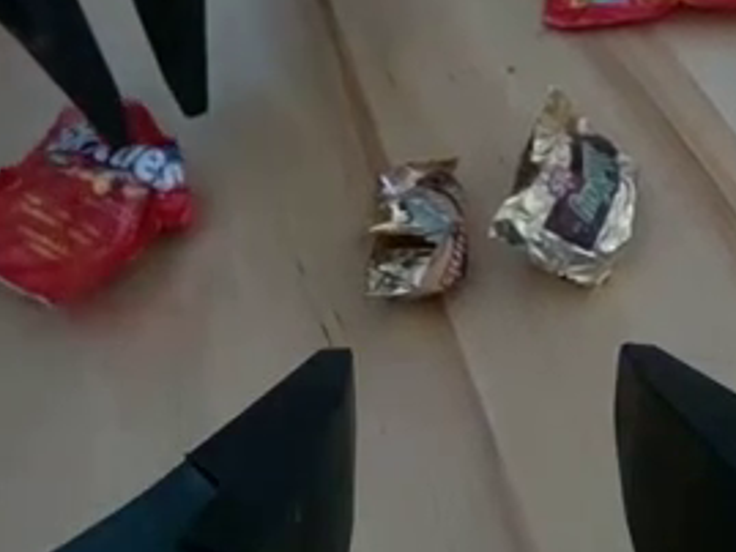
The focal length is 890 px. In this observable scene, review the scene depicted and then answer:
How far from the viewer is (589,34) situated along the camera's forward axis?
27.8 cm

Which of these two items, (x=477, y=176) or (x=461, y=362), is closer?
(x=461, y=362)

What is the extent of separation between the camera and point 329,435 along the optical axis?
0.277ft

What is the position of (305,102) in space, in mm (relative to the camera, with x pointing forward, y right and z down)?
(284, -20, -56)

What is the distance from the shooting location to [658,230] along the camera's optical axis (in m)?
0.23

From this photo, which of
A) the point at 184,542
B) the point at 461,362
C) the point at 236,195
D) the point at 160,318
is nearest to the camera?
the point at 184,542

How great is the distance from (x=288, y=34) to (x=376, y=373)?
0.14 metres

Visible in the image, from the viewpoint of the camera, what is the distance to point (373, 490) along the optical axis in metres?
0.20

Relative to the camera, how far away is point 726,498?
0.242 feet

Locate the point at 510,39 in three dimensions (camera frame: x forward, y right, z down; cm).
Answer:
(28.3, 4.6, -7.6)

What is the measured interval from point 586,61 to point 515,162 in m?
0.05

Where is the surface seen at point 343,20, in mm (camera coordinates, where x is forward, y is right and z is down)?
(305, -9, -89)

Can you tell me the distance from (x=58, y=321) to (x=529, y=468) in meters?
0.14

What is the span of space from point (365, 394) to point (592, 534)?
62 mm

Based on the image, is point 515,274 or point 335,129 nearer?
point 515,274

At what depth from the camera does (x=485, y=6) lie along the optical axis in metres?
0.30

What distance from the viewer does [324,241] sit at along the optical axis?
24.9 cm

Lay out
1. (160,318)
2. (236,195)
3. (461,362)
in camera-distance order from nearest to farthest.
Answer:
(461,362) < (160,318) < (236,195)

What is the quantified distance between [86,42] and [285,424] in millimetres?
190

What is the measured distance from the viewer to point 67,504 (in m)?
0.22

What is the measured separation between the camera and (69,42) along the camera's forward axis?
239 mm

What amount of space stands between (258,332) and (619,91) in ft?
0.42

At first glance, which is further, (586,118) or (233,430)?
(586,118)
